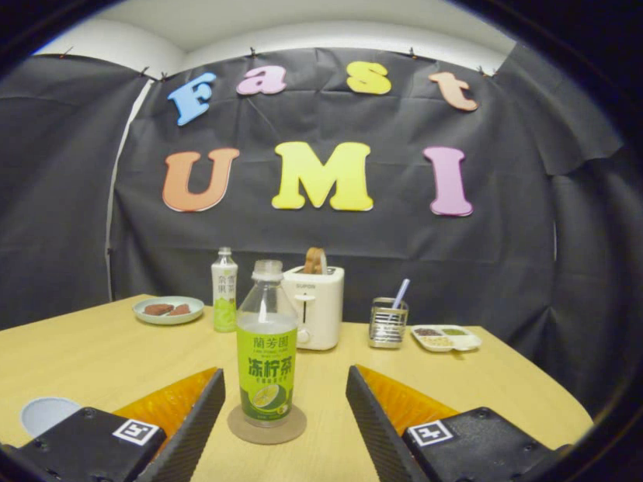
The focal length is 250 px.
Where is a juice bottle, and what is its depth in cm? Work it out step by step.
Position in the image: (267, 345)
Opposite edges: (238, 343), (295, 343)
Size in pixels = 295 - 238 = 57 px
Actual size ≈ 5.3 cm
Distance = focal length · actual size / size in pixels = 250 · 5.3 / 57 = 23.2 cm
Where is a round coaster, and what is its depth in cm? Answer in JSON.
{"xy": [267, 426], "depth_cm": 21.8}
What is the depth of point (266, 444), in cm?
18.9
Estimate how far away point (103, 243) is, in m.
0.92
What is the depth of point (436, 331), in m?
0.49
